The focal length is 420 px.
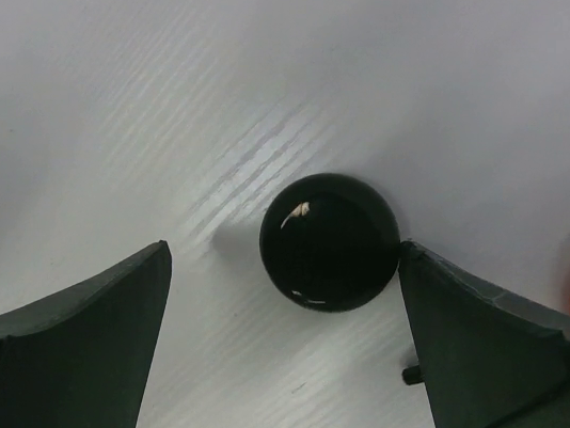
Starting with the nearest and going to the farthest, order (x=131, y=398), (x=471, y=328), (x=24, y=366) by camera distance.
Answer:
(x=24, y=366)
(x=471, y=328)
(x=131, y=398)

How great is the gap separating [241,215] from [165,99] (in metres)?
0.06

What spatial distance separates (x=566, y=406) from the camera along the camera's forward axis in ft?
0.20

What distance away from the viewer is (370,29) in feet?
0.48

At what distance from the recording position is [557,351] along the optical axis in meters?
0.06

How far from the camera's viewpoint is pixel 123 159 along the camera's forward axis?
17.7 centimetres

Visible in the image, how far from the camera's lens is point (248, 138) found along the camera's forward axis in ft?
0.53

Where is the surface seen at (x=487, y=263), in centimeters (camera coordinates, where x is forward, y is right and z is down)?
(14.4, 7.1, 1.7)

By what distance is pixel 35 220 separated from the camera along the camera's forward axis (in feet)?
0.63

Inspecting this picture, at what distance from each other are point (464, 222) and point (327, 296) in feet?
0.18

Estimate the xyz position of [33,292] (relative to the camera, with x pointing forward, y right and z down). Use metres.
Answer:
(0.198, -0.119, 0.037)

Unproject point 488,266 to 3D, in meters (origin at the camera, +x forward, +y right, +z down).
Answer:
(0.144, 0.071, 0.018)

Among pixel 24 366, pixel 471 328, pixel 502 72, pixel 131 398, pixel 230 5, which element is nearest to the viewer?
pixel 24 366

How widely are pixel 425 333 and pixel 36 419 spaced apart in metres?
0.10

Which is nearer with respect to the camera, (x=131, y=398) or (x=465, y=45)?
(x=131, y=398)

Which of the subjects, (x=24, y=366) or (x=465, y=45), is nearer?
(x=24, y=366)

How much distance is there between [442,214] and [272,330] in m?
0.08

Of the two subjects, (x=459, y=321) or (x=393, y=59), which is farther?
(x=393, y=59)

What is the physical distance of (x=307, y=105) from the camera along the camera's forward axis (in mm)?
154

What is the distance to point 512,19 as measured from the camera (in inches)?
5.26

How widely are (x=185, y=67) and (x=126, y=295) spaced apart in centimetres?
9.7

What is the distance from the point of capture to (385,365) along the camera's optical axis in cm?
15.8

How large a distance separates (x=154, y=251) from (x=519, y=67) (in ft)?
0.44
